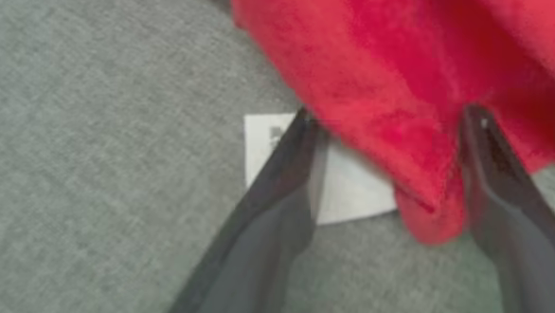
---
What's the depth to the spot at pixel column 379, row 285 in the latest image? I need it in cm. 9.4cm.
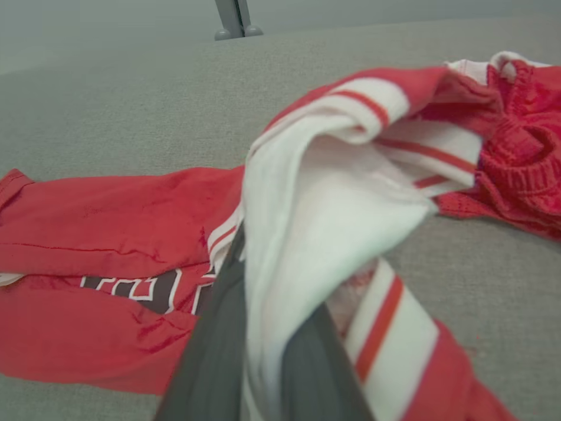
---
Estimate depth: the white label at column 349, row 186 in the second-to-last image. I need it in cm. Roughly 9.8cm.
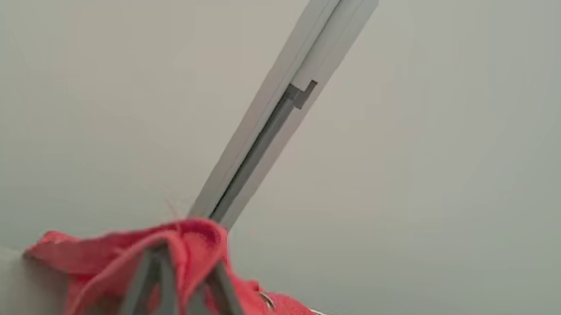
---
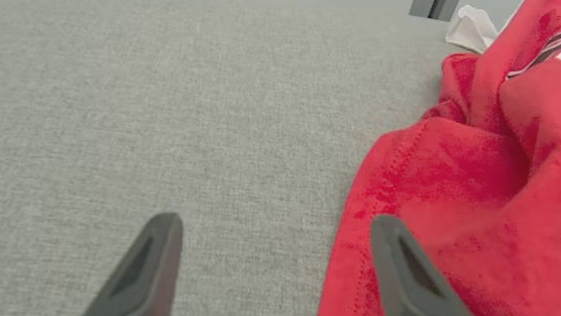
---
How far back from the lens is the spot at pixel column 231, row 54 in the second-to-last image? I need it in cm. 53.5cm.
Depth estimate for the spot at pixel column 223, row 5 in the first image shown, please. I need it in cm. The depth is 11.6cm.
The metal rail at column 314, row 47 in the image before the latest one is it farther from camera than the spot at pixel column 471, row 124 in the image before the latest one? no
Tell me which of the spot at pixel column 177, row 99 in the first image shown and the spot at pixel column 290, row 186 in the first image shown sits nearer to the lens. I'd say the spot at pixel column 290, row 186 in the first image shown.
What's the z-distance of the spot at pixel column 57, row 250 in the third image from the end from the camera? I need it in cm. The depth is 19.5cm.
